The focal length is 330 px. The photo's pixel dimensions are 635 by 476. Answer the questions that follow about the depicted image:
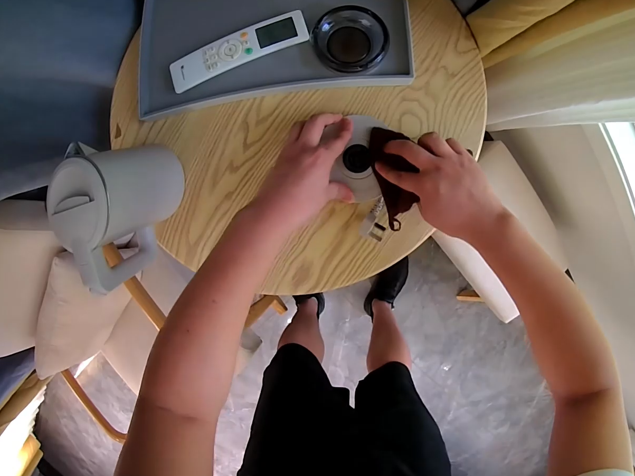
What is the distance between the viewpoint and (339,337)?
1320mm

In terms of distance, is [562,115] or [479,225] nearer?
[479,225]

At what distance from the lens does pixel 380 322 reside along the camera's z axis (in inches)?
41.53

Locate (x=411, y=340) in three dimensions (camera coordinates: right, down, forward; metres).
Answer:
(0.394, 0.433, 1.286)

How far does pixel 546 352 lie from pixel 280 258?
377 millimetres

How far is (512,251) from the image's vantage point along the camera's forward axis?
0.298 metres

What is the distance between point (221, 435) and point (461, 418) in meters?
1.371

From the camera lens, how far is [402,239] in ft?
1.524

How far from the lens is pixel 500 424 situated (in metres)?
1.421

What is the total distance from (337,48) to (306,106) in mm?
92

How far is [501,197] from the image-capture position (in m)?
0.753

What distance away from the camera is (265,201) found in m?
0.340

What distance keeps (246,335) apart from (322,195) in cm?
63.8

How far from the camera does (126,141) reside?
439mm

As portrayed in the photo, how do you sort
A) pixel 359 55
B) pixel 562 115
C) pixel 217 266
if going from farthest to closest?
pixel 562 115, pixel 359 55, pixel 217 266

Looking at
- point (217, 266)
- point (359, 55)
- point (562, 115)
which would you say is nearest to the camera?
point (217, 266)

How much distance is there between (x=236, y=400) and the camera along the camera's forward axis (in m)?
1.451

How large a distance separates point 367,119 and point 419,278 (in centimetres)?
93.9

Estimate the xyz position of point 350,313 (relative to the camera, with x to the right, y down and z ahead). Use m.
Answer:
(0.129, 0.305, 1.282)

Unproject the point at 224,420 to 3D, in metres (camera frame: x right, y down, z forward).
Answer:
(-0.556, 0.989, 1.545)

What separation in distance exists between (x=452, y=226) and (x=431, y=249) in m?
0.909
